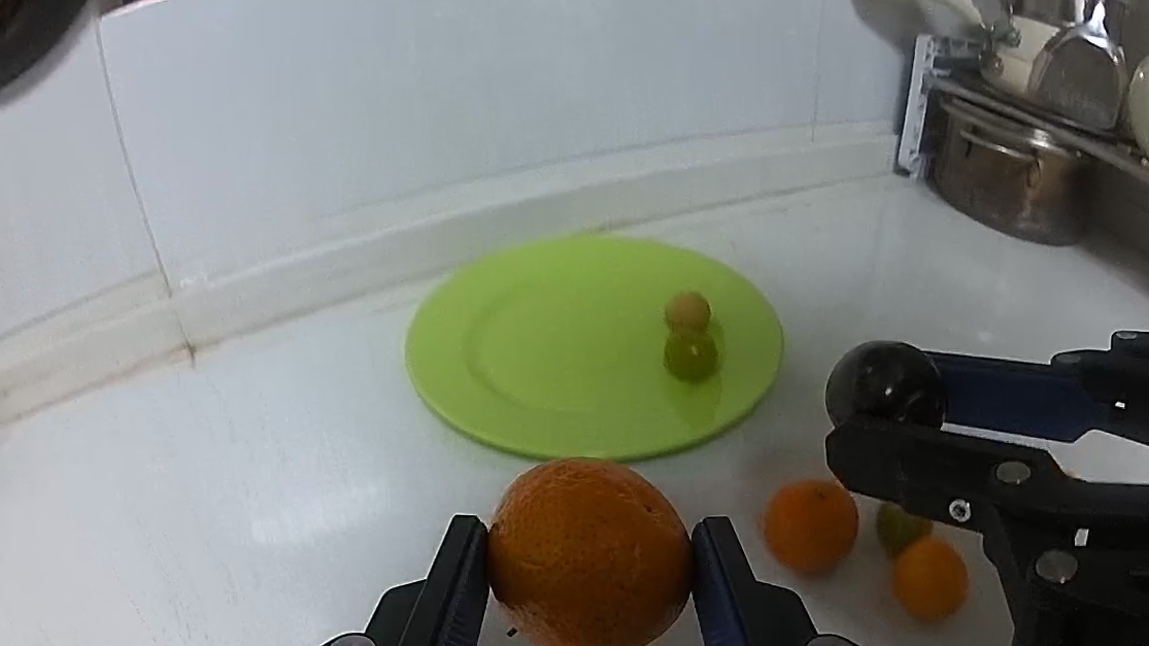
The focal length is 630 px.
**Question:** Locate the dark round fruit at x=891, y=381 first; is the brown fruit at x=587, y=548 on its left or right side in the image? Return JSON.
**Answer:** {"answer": "left"}

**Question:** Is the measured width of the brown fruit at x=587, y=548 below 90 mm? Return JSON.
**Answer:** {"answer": true}

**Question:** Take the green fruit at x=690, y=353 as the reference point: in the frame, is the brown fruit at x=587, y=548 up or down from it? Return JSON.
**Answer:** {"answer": "down"}

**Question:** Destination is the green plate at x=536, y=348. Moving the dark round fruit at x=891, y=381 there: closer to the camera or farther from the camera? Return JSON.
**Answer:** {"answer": "farther"}

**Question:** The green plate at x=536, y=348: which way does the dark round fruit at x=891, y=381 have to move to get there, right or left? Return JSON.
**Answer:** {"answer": "left"}

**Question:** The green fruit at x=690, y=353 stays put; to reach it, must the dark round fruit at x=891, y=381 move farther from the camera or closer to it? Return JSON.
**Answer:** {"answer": "farther"}

